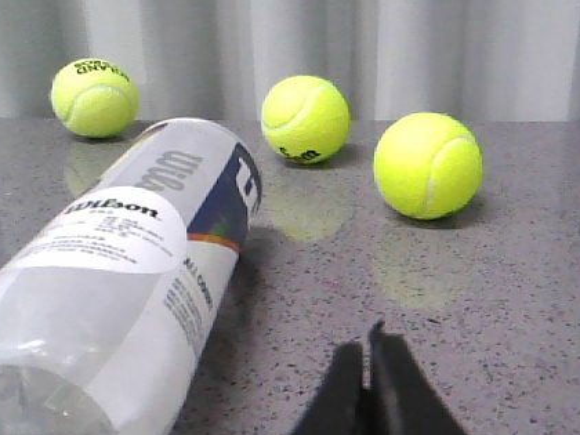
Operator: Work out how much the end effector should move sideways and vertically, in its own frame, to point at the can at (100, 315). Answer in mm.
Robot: 80 millimeters left, 31 millimeters down.
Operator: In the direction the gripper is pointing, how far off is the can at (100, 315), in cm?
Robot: 7.9 centimeters.
